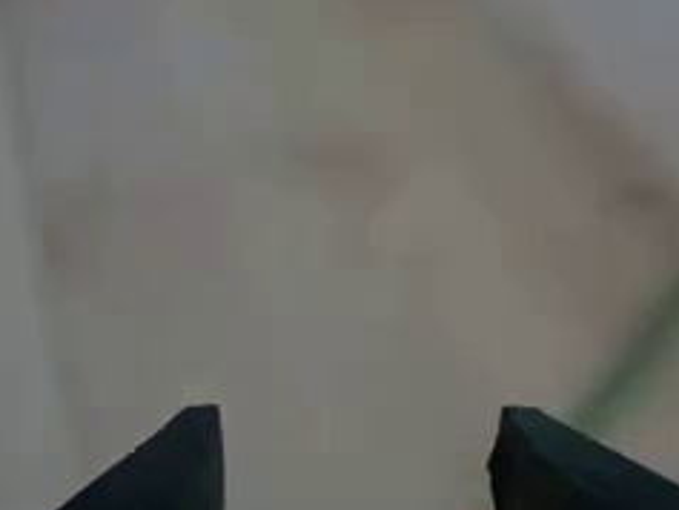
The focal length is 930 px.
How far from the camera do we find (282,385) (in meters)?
0.18

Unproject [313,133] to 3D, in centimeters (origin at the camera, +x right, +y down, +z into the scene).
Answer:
(-0.7, -3.0, 22.9)

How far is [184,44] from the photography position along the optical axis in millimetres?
254

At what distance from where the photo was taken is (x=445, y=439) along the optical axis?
0.17m

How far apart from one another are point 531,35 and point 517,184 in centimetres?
5.8

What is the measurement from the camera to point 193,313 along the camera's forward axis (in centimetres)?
19.2

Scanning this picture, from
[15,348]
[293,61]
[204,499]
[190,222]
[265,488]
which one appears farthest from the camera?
[293,61]

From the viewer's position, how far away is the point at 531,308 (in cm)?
19.2

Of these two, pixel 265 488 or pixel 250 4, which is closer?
pixel 265 488

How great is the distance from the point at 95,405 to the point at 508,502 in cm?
10.1

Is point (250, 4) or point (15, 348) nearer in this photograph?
point (15, 348)

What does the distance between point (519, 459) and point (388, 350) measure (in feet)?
0.29

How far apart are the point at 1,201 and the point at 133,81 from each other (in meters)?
0.05

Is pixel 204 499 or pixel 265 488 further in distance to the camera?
pixel 265 488

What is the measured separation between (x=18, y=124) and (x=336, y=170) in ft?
0.27

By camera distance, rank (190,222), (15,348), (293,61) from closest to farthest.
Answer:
(15,348)
(190,222)
(293,61)

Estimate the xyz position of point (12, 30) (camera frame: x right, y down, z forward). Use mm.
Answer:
(-93, -64, 261)

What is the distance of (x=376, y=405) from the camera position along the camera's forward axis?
17.7 cm

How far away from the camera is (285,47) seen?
0.25m

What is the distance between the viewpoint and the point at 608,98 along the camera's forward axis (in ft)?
0.78

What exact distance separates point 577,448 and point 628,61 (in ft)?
0.58

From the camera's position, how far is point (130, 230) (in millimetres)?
208

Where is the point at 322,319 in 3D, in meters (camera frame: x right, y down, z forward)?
(-0.004, 0.013, 0.190)
